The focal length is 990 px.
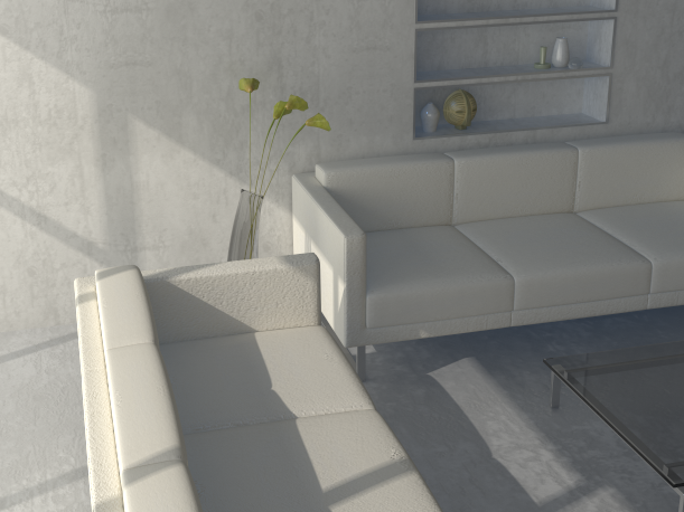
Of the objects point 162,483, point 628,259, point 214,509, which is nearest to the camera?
point 162,483

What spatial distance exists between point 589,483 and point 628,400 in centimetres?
30

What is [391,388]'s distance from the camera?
3689mm

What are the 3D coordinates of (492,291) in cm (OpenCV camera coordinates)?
(55, 13, 372)

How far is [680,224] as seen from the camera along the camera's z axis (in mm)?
4206

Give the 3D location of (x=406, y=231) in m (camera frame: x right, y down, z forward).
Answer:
(0.27, -0.10, 4.14)

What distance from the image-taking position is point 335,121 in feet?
13.8

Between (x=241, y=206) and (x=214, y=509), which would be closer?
(x=214, y=509)

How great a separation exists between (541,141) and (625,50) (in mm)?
541

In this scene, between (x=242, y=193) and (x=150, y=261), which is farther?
(x=150, y=261)

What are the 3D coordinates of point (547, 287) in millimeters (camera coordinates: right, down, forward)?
(768, 117, 3778)

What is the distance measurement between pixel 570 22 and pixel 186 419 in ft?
9.19

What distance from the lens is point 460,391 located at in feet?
12.0

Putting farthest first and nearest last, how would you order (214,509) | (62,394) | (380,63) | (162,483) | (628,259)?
(380,63), (628,259), (62,394), (214,509), (162,483)

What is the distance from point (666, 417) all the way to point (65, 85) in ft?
8.16

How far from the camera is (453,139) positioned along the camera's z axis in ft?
14.4

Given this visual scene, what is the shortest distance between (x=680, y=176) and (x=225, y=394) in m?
2.56

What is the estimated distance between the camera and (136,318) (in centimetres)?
271

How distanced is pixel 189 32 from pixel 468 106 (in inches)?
50.9

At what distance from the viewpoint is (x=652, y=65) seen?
453cm

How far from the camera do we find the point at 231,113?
4.06 m

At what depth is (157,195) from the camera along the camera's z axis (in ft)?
13.5

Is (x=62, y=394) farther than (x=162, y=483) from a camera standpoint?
Yes
